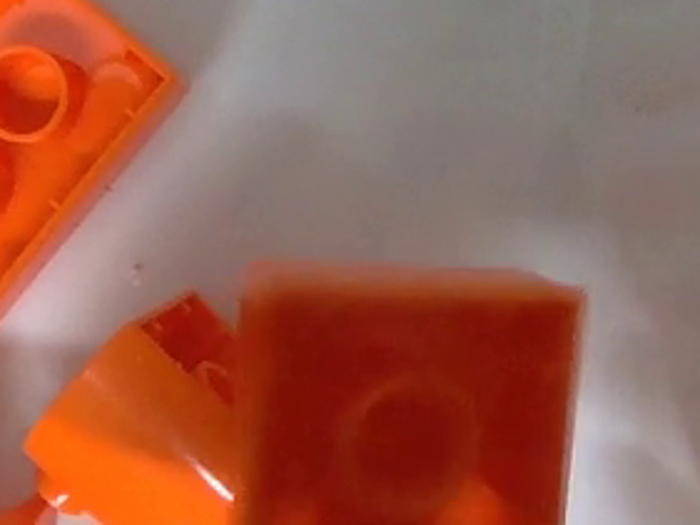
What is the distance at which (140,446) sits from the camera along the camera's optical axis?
116mm

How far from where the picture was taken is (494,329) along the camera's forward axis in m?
0.088

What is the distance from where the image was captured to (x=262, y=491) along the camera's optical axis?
0.089 metres

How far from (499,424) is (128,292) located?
0.073 m

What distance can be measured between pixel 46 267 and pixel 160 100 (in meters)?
0.033

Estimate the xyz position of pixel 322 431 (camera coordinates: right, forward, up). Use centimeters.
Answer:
(-0.2, 8.8, -1.5)

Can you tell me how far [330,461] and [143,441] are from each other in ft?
0.115

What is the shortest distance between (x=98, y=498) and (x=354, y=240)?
0.051 meters

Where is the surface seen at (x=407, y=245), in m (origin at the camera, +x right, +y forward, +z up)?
(0.008, 0.142, 0.003)

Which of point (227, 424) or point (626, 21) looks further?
point (626, 21)

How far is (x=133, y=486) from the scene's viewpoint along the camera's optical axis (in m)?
0.117

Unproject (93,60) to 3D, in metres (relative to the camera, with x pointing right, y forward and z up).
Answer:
(-0.035, 0.134, 0.028)

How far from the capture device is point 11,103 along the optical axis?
13.2 cm

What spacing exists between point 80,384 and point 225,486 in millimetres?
21

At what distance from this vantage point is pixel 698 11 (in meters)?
0.134

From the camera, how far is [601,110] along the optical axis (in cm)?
13.8

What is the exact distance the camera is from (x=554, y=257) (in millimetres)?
140

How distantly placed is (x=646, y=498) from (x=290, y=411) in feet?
0.244

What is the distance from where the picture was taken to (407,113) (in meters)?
0.141
